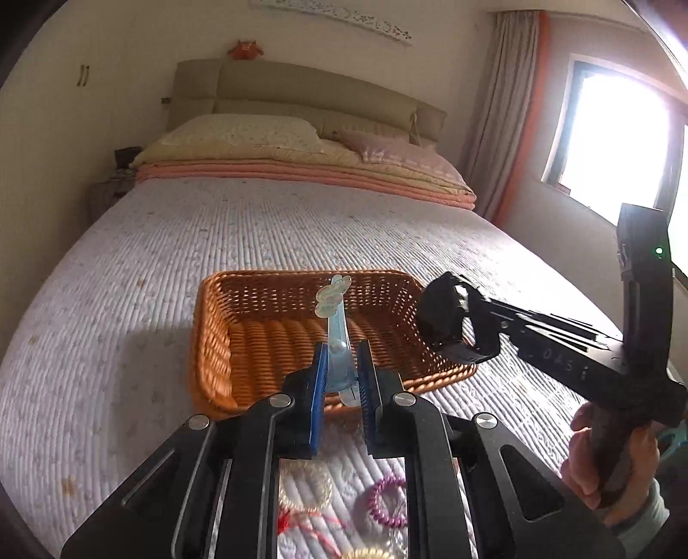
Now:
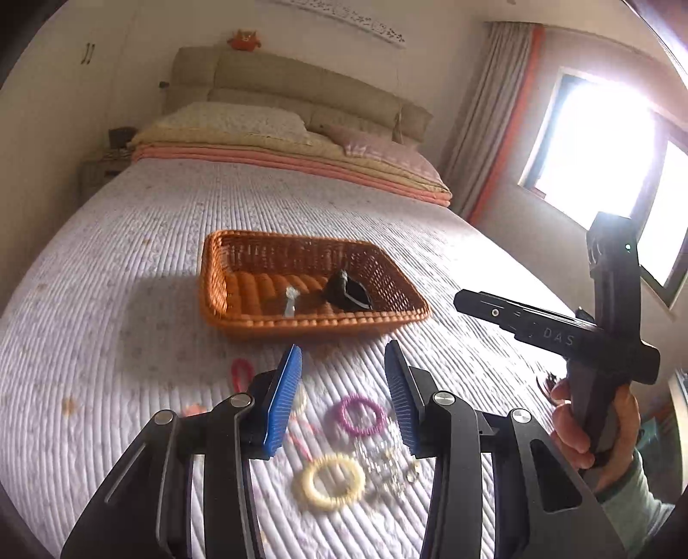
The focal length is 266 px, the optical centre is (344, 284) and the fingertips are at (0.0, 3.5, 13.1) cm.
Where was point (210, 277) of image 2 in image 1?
[202, 344]
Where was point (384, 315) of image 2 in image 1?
[427, 380]
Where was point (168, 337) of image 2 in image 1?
[164, 412]
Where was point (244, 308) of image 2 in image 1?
[251, 371]
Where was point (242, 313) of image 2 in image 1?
[247, 381]
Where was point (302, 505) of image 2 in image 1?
out of view
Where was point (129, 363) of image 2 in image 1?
[123, 443]
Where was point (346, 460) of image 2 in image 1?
[379, 554]
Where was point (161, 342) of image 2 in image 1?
[156, 419]
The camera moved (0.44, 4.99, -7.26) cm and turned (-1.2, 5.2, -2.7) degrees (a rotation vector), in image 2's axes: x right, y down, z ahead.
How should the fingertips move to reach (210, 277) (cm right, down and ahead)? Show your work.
In image 1: (202, 344)
Lens distortion: too large to triangulate
Estimated depth: about 25.8 cm
Right of the camera: about -14.4 cm
Down from the camera: about -0.8 cm
Offset = (right, down, depth) - fingertips = (-14.4, -0.8, 25.8) - (0.0, 3.5, 13.1) = (-14.4, -4.3, 12.7) cm
Is that point where the fingertips would close? no
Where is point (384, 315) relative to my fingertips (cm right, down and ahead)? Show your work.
In image 1: (427, 380)
Lens distortion: too large to triangulate
Estimated depth: about 30.3 cm
Right of the camera = (x - centre x) * depth / focal length = (384 - 344) * 30.3 / 266 = 4.6 cm
Down from the camera = (y - centre y) * depth / focal length = (315 - 284) * 30.3 / 266 = 3.5 cm
Offset = (right, down, depth) - fingertips = (4.6, 3.5, 30.3) - (0.0, 3.5, 13.1) = (4.6, 0.0, 17.2) cm
Is that point where the fingertips would close? no
